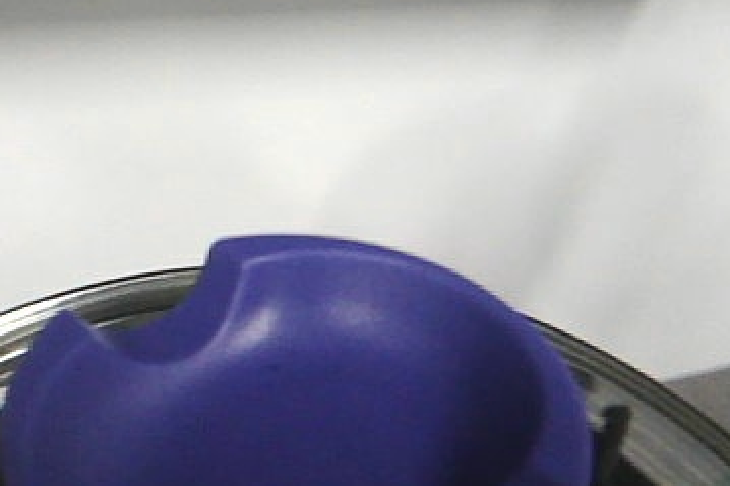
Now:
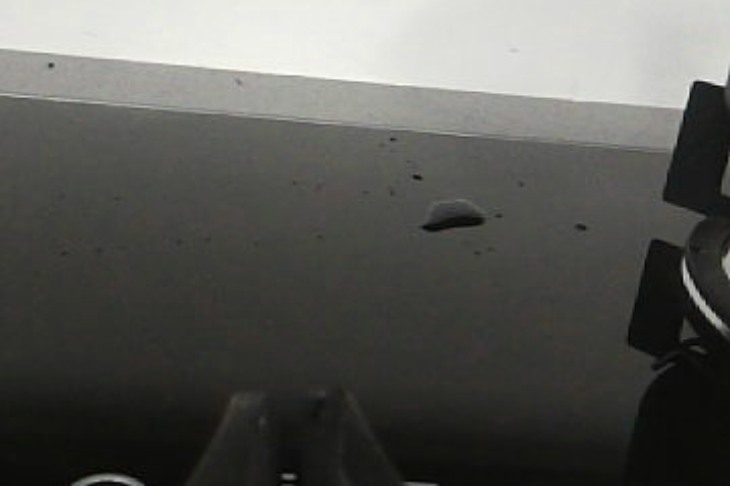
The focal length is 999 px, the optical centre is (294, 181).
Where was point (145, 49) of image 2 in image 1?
out of view
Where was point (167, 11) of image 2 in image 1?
out of view
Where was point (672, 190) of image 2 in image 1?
out of view
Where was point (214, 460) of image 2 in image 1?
on the gripper
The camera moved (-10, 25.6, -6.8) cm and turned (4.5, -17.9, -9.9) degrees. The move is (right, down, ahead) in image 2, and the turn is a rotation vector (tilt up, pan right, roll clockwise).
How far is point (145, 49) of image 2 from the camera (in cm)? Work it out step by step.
In image 1: out of view, so can't triangulate
Depth by eye: about 57.0 cm
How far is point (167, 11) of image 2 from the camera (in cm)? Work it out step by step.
In image 1: out of view, so can't triangulate
Depth by eye: about 56.2 cm
